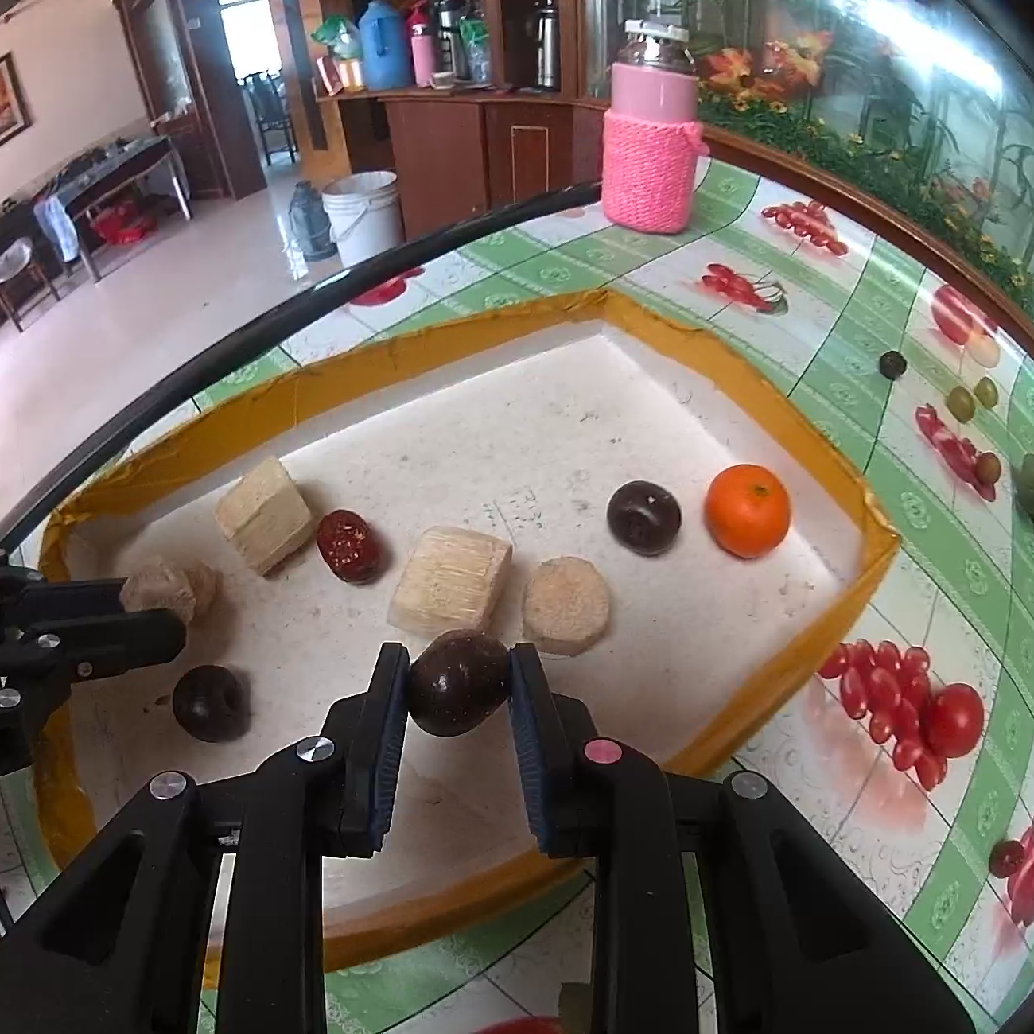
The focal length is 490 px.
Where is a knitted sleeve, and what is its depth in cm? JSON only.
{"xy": [651, 152], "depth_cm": 25.7}
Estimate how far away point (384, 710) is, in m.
0.093
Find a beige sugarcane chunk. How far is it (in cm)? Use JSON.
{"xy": [170, 589], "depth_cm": 14.3}
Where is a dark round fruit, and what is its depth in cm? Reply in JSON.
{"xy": [456, 685], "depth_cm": 10.9}
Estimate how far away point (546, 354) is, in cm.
23.4
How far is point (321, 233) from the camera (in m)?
1.681
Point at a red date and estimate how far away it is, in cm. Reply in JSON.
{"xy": [349, 546], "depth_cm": 16.7}
